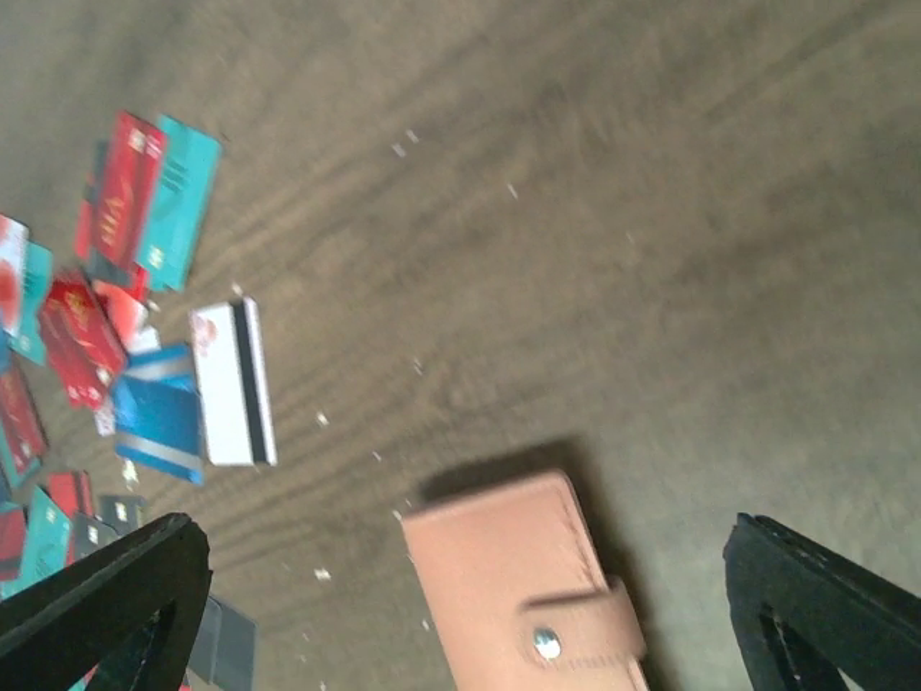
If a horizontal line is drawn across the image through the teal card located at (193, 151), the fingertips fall below it.
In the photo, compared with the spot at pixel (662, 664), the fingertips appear higher.
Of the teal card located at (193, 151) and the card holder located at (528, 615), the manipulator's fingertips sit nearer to the card holder.
